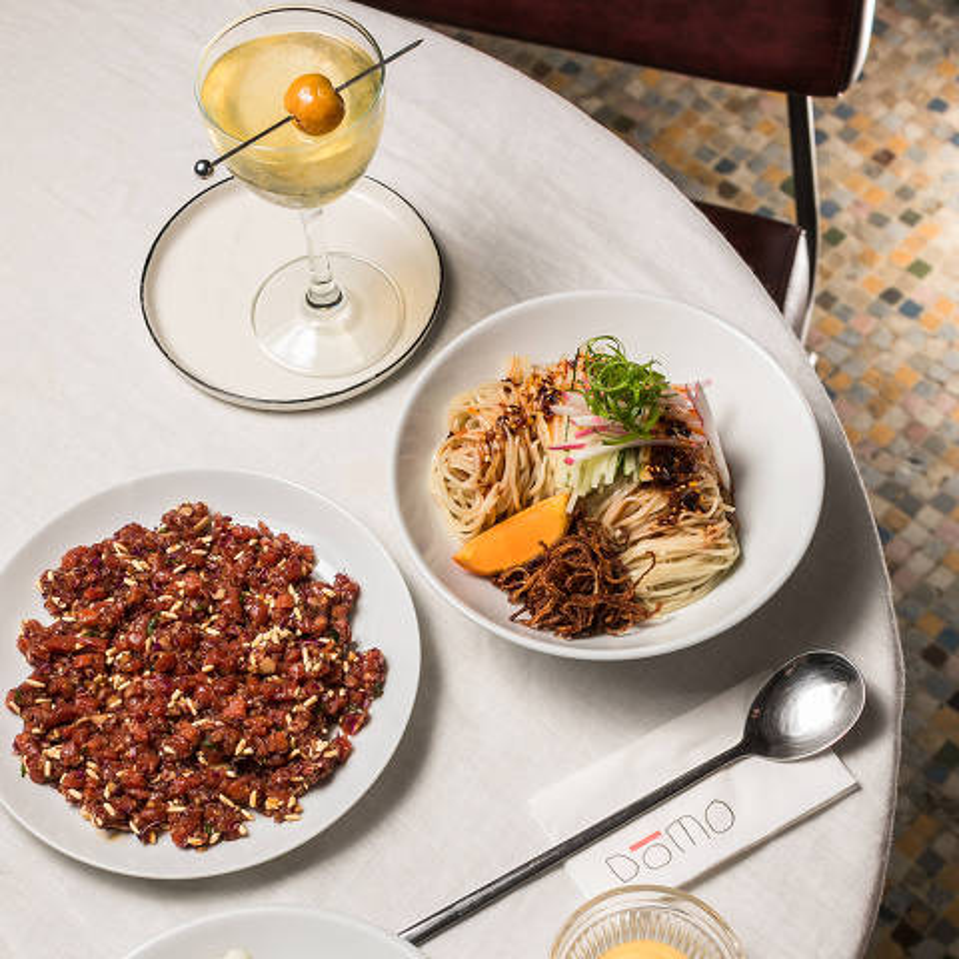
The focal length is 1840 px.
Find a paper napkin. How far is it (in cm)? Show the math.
Location: (690, 814)
Opposite edges: (550, 838), (838, 758)
Size in the image = √((838 - 550)² + (838 - 758)²) = 299 px
Physical size ≈ 12.5 cm
Depth = focal length × physical size / size in the image = 1840 × 12.5 / 299 = 76.9 cm
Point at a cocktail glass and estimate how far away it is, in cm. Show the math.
Location: (304, 178)
Opposite edges: (276, 10), (340, 374)
Size in the image = √((340 - 276)² + (374 - 10)²) = 370 px
Physical size ≈ 16.5 cm
Depth = focal length × physical size / size in the image = 1840 × 16.5 / 370 = 82.1 cm
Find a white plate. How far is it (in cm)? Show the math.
Location: (684, 352)
Opposite edges: (400, 432), (820, 476)
Size in the image = √((820 - 400)² + (476 - 432)²) = 422 px
Physical size ≈ 18.8 cm
Depth = focal length × physical size / size in the image = 1840 × 18.8 / 422 = 82.0 cm
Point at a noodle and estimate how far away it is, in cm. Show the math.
Location: (626, 506)
Opposite edges: (450, 422), (738, 554)
Size in the image = √((738 - 450)² + (554 - 422)²) = 317 px
Physical size ≈ 13.9 cm
Depth = focal length × physical size / size in the image = 1840 × 13.9 / 317 = 80.7 cm
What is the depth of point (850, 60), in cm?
98.1
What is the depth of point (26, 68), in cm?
93.9
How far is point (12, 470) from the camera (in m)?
0.844
